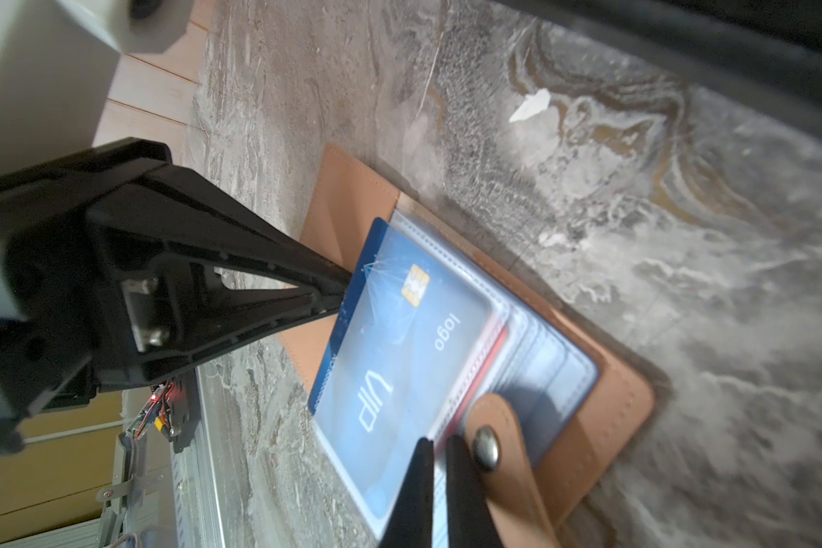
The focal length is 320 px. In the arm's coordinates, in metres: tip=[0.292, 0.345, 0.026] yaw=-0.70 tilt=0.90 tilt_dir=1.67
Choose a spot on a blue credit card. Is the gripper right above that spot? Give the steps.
Blue credit card: pixel (416, 316)
Spot straight below the gripper: (465, 440)
Offset right in the image ≈ -0.010 m
Offset up in the image ≈ 0.038 m
Image right, in the arm's axes = (cos(yaw), sin(yaw)) = (cos(-0.70), sin(-0.70)) = (0.765, -0.644)
Image up, in the arm's axes = (-sin(yaw), cos(yaw)) = (0.644, 0.765)
Move = offset right * image right + offset up * image up = -0.010 * (0.765, -0.644) + 0.038 * (0.644, 0.765) = (0.017, 0.036) m
New position = tip + move = (0.292, 0.345) + (0.017, 0.036) = (0.309, 0.381) m
Length of the move = sqrt(0.017^2 + 0.036^2) = 0.040 m
Lined up (within 0.02 m)? 0.040 >= 0.02, so no
